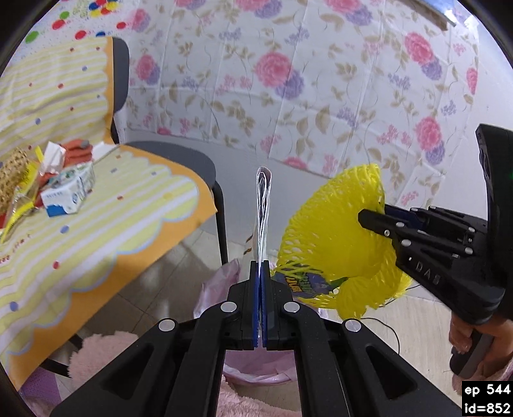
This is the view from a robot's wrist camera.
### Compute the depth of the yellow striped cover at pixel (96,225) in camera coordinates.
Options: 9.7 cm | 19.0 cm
19.0 cm

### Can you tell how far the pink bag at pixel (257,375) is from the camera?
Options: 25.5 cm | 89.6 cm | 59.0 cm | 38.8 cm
25.5 cm

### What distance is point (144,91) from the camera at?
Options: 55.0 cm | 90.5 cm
55.0 cm

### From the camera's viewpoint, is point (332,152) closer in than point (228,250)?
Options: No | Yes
Yes

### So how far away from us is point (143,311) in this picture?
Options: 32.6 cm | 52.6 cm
52.6 cm

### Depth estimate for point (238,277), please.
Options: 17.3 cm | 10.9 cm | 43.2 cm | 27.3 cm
43.2 cm

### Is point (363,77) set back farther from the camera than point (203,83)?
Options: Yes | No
No

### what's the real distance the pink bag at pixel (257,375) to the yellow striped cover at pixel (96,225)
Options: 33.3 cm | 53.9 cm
33.3 cm

